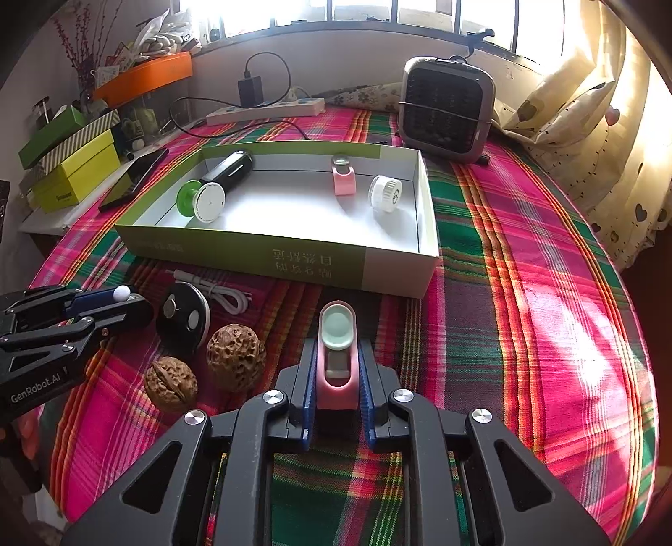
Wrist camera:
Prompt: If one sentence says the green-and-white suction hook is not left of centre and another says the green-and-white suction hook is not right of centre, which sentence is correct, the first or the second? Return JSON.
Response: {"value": "the second"}

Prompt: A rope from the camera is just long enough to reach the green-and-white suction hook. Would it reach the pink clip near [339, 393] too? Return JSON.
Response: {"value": "yes"}

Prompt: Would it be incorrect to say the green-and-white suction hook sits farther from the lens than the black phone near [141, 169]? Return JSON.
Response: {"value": "yes"}

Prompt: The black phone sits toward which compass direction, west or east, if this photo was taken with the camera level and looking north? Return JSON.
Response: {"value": "west"}

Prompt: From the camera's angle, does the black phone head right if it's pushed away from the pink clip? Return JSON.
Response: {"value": "no"}

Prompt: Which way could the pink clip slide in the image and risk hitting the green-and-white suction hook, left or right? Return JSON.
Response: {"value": "left"}

